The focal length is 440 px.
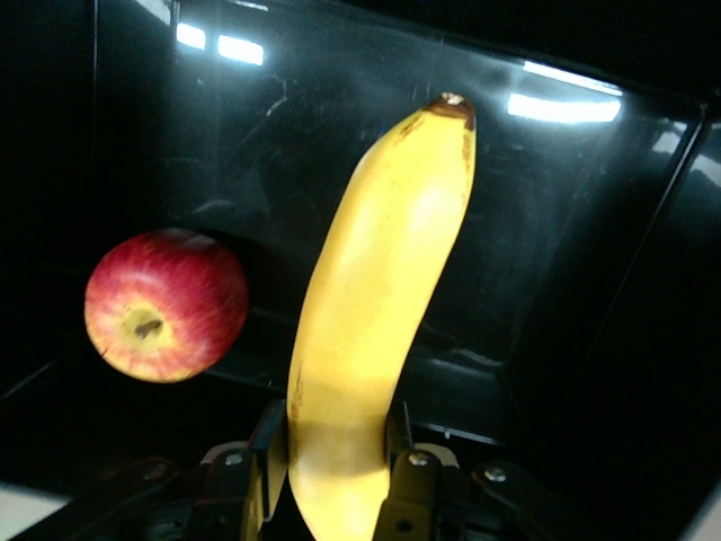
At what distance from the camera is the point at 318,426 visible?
0.135 m

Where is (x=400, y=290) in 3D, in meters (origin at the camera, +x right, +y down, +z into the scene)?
(0.010, 0.004, 0.123)

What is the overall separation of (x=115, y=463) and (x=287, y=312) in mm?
112

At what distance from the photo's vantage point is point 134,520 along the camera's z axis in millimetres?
98

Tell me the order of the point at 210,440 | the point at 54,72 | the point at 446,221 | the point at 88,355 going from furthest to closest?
the point at 88,355 > the point at 210,440 > the point at 54,72 > the point at 446,221

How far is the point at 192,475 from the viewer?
0.119 meters

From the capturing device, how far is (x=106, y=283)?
0.190m

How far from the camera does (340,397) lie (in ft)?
0.433

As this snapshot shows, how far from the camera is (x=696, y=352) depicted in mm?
187

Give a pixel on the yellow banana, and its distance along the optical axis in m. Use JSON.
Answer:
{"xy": [372, 338], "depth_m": 0.127}

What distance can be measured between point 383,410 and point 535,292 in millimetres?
141

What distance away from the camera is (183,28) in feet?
0.686

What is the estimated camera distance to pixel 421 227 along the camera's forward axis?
11.8 centimetres

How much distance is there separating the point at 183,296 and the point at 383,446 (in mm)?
107

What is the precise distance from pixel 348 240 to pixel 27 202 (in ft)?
0.568

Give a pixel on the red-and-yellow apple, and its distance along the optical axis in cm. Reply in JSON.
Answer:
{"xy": [166, 304], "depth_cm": 18.7}

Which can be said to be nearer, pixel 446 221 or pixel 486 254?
pixel 446 221

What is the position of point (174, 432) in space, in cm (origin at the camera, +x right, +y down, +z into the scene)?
(-10.1, 8.4, 23.2)

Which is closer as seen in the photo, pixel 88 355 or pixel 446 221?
pixel 446 221
